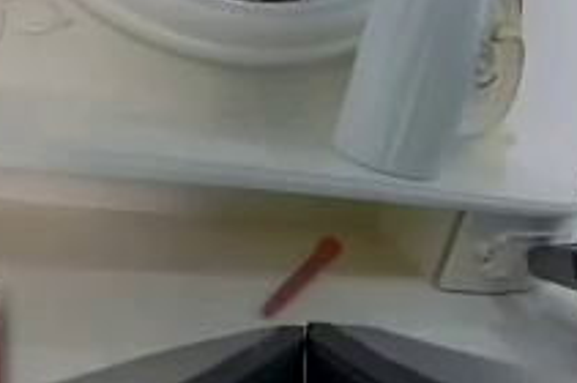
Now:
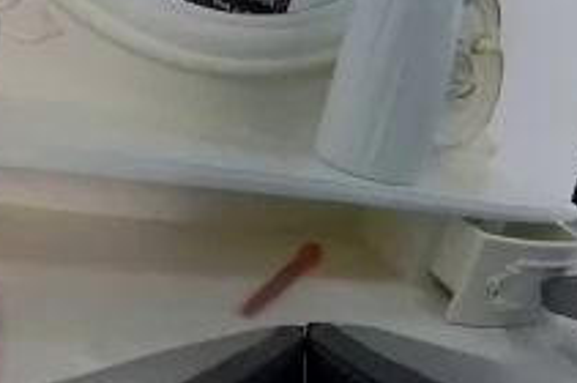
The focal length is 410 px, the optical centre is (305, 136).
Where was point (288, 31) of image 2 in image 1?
[304, 19]
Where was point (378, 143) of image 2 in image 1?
[400, 137]
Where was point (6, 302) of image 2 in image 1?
[18, 307]
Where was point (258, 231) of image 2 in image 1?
[276, 226]
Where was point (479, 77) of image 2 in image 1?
[500, 67]
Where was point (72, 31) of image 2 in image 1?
[80, 21]
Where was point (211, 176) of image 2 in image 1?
[229, 174]
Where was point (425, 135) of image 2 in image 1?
[448, 128]
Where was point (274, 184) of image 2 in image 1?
[294, 182]
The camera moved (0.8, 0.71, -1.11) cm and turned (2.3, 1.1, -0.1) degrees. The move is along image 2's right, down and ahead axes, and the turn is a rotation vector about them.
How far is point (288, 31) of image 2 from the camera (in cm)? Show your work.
Match in image 1: (304, 19)
Lens distortion: small
Without the rotation = (304, 19) rotated by (-2.3, -1.1, 0.1) degrees = (296, 37)
Parallax in x = 296 - 288 = 8 px, too small to triangulate
Depth ≈ 33.1 cm
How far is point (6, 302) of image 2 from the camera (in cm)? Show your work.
Match in image 1: (18, 307)
Lens distortion: too large to triangulate
Depth ≈ 19.1 cm
